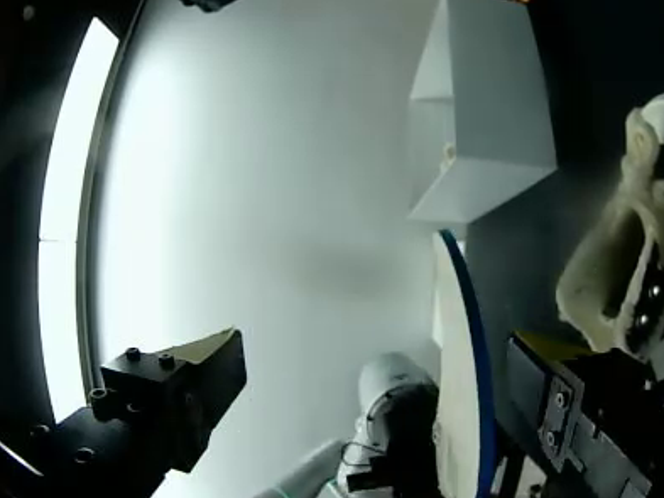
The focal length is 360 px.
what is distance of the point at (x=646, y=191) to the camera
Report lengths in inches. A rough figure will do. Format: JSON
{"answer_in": 6}
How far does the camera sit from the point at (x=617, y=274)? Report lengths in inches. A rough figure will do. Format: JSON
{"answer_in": 7}
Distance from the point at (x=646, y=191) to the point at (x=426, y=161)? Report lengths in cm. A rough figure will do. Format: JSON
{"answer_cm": 64}
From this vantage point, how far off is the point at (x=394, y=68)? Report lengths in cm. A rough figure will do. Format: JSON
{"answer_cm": 169}
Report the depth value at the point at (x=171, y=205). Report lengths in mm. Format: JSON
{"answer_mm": 1741}
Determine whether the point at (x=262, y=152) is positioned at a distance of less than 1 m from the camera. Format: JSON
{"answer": false}
